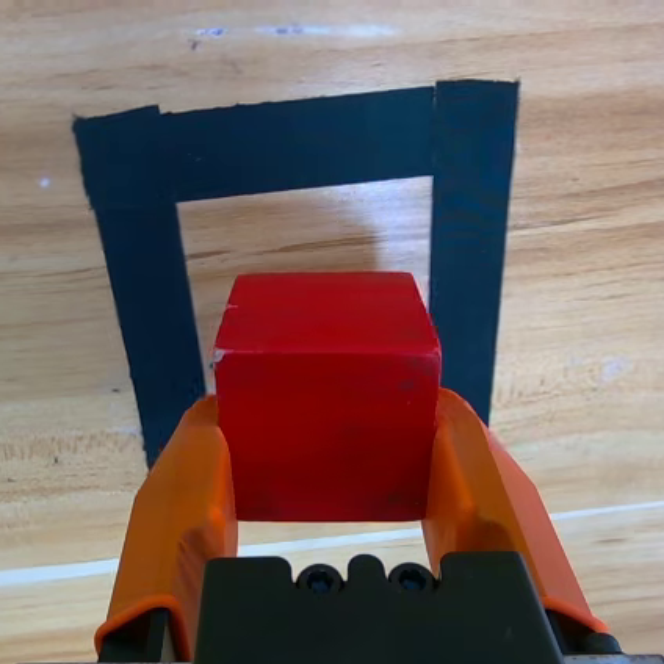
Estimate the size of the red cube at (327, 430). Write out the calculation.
Real span ~ 5.4 cm
Opposite edges: (327, 273), (327, 520)
Apparent span = 520 - 273 = 247 px
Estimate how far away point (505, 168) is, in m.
0.150
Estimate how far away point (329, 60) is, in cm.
13.6
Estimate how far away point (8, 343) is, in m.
0.162
